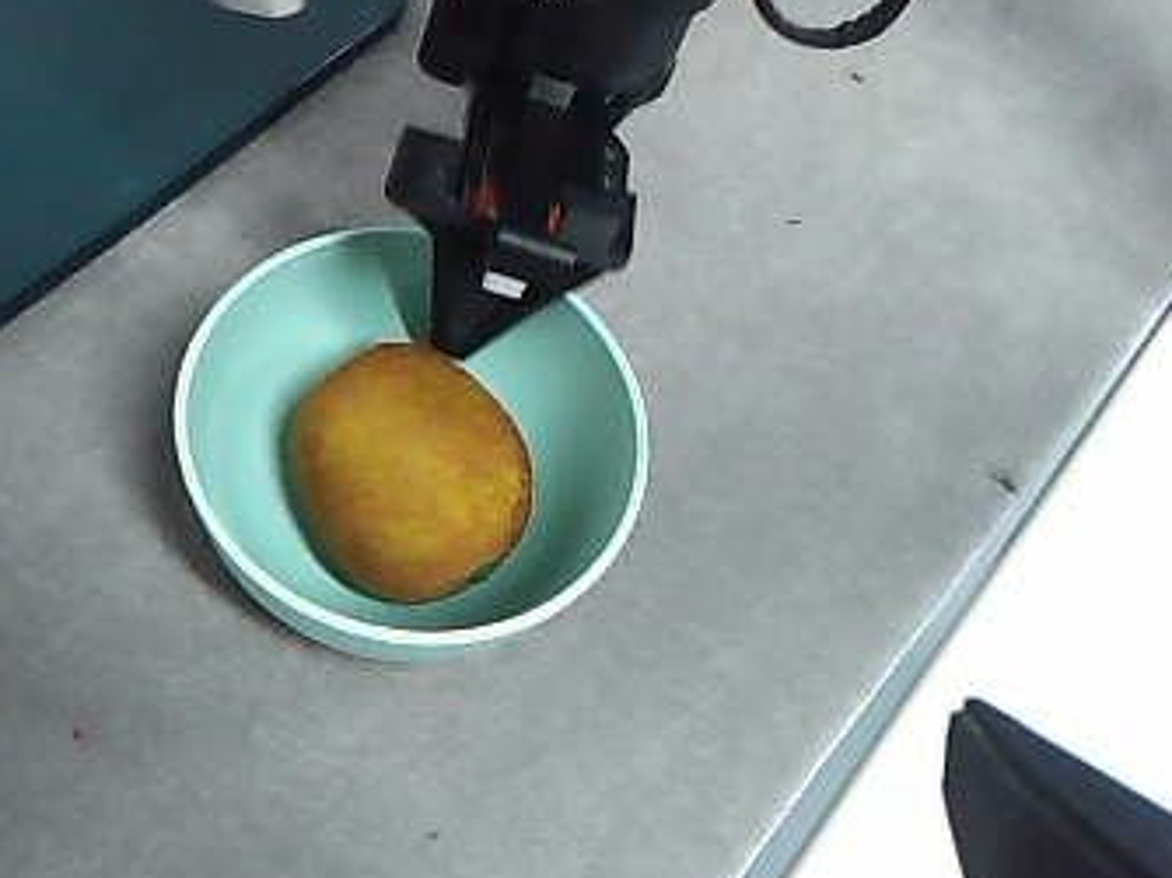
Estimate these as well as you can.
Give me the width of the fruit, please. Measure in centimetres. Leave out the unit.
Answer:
6.1
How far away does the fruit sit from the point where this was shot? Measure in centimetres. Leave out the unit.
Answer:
40.7
